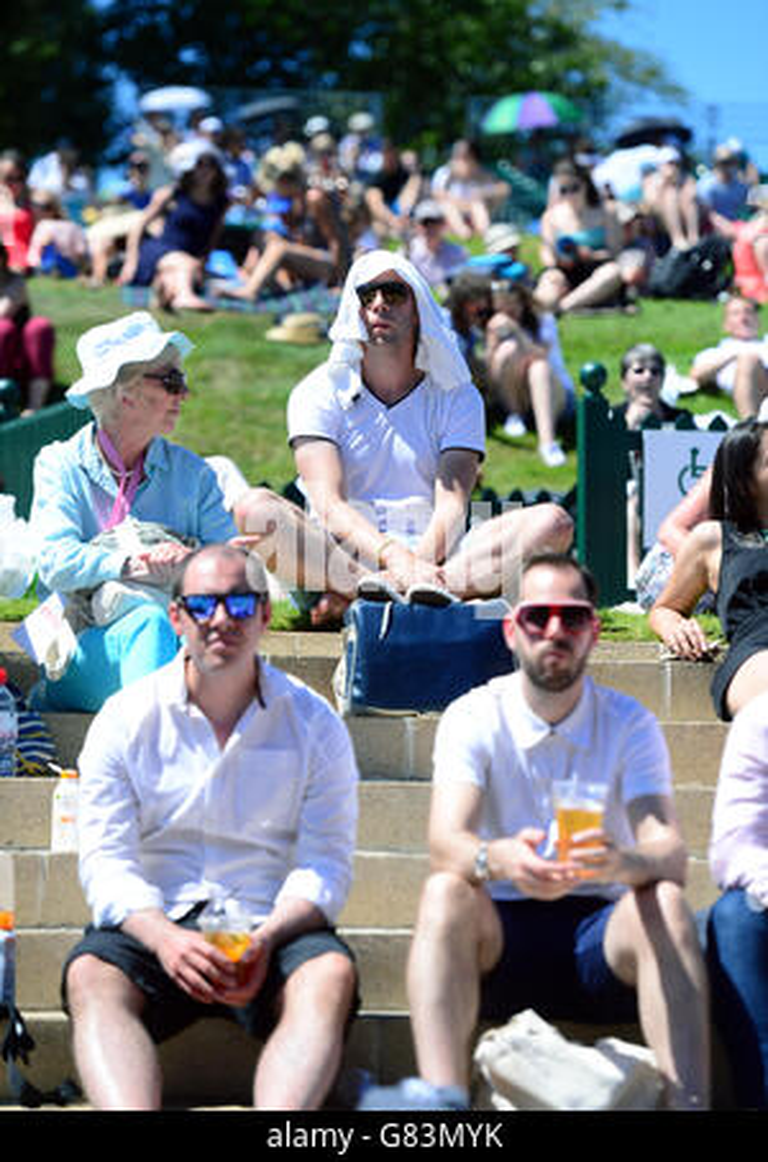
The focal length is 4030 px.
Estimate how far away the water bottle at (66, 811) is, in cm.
1184.4
